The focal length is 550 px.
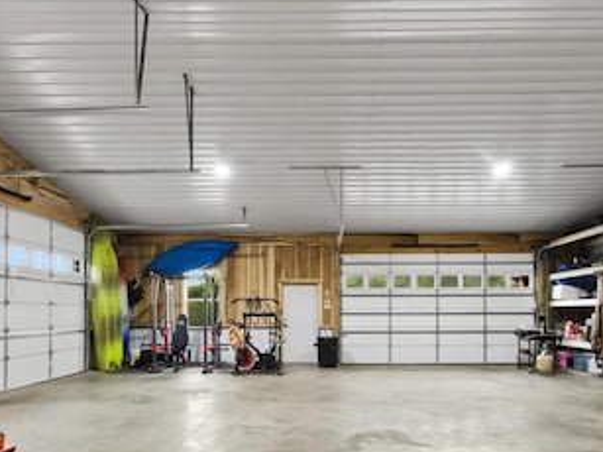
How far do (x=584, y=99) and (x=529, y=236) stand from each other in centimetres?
614

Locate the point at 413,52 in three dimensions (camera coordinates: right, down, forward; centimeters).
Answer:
(122, -187, 617)

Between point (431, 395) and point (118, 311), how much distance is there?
6.93m

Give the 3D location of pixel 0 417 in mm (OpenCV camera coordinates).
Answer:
(-3349, 2147, 6085)

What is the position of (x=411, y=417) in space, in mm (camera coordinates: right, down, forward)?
(1230, 2156, 6060)

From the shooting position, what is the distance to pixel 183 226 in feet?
38.1

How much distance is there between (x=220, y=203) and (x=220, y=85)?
14.0 ft

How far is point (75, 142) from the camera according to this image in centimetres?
832

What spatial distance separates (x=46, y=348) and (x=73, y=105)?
4.50 m

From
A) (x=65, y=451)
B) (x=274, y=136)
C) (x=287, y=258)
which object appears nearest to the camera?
(x=65, y=451)

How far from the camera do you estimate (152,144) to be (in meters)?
8.28

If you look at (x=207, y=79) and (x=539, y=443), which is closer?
(x=539, y=443)

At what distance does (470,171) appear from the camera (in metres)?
9.25

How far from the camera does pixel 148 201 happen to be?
1087cm

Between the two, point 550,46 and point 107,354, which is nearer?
point 550,46

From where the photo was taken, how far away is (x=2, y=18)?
558 cm

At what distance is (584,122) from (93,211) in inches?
356

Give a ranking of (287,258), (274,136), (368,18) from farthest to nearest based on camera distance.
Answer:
(287,258) > (274,136) > (368,18)

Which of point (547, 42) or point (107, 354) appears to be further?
point (107, 354)

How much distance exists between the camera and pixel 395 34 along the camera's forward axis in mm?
5854

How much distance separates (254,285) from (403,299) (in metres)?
3.42

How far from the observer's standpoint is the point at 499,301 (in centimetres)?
1250

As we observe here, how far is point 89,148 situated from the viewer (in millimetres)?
8497
